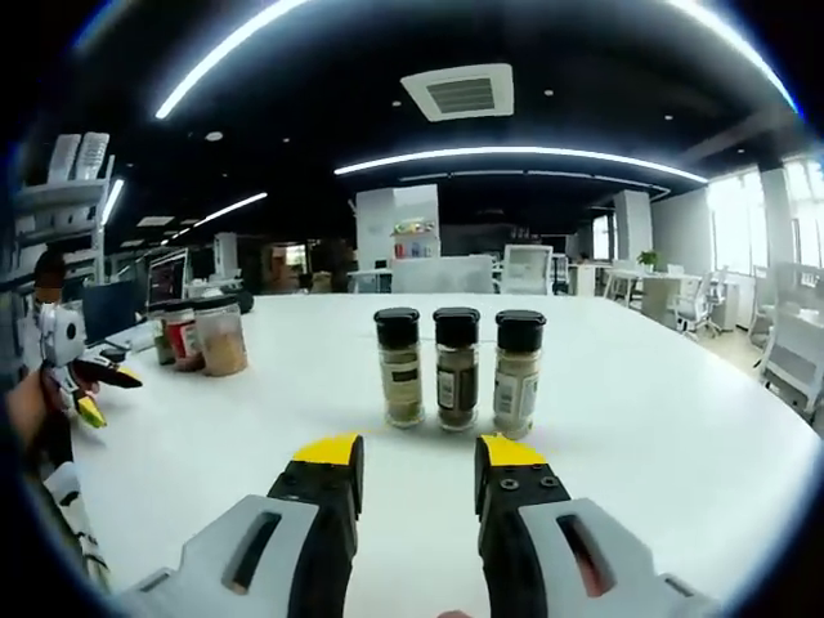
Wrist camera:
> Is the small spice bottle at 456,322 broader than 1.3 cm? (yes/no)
Yes
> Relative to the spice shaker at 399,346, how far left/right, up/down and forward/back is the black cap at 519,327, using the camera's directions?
9.0 cm right / 1.8 cm up / 3.2 cm back
